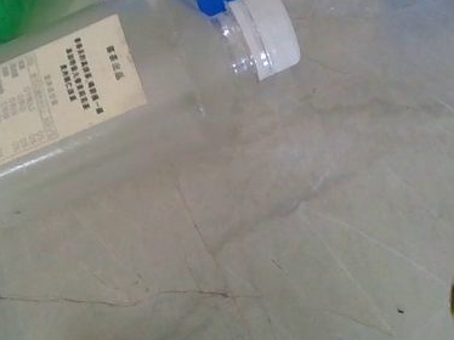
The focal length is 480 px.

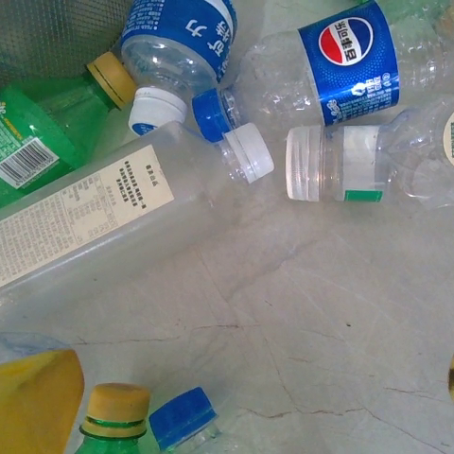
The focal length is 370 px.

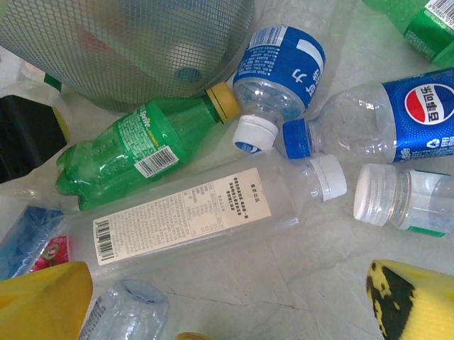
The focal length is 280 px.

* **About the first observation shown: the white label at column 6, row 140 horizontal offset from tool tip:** Left 6.6 centimetres
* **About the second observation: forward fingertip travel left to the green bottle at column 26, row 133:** 13.8 centimetres
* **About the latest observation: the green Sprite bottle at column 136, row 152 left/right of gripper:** Left
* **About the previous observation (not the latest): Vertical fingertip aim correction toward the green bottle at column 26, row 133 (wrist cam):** Up
